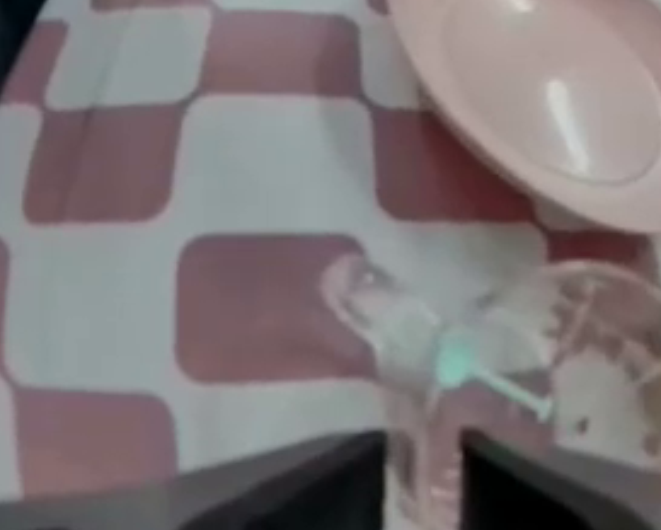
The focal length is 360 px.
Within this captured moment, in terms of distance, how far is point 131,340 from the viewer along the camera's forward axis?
5.95 inches

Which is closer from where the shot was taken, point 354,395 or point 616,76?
point 354,395

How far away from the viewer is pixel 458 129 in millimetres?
141

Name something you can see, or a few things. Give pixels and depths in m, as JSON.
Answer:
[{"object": "red-and-white checked cloth", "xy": [124, 168], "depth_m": 0.168}]

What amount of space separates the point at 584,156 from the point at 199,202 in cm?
20.7

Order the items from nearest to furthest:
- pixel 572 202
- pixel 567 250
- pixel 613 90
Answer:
pixel 572 202, pixel 567 250, pixel 613 90

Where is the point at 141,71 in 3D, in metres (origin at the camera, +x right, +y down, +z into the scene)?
(-0.106, -0.102, 0.181)

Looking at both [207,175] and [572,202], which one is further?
[207,175]

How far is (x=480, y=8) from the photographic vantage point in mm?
192

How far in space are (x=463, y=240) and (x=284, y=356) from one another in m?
0.096

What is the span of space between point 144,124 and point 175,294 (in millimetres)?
87

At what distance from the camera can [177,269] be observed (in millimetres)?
158

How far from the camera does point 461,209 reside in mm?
166

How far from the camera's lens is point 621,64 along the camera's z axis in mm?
189

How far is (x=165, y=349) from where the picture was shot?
0.494 feet

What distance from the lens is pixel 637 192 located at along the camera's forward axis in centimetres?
16.1

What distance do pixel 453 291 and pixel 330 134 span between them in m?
0.097

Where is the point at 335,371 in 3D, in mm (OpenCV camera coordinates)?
(1, 44, 150)
